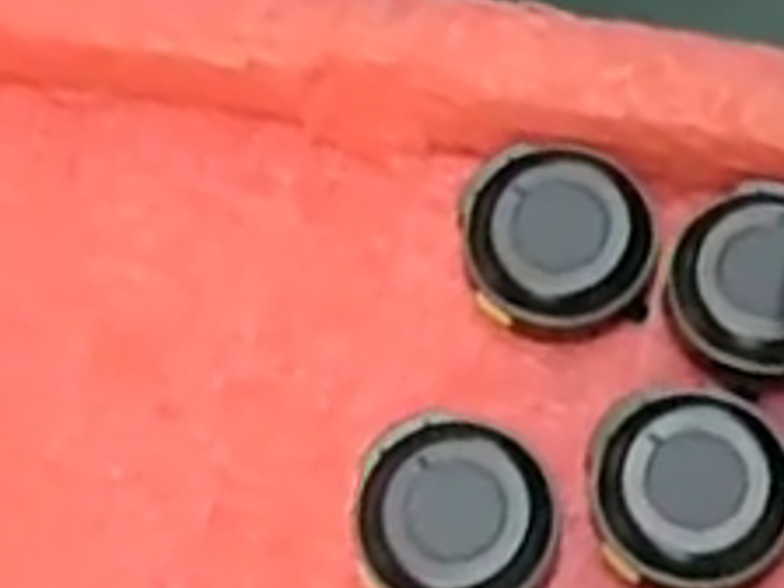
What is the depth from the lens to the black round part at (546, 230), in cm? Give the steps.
Edges: (460, 242), (656, 242)
Physical size parallel to the image plane ≈ 3.0 cm
Apparent size = 656 - 460 = 196 px
Focal length ≈ 1980 px
Distance from the camera = focal length × physical size / apparent size = 1980 × 3.0 / 196 = 30.3 cm
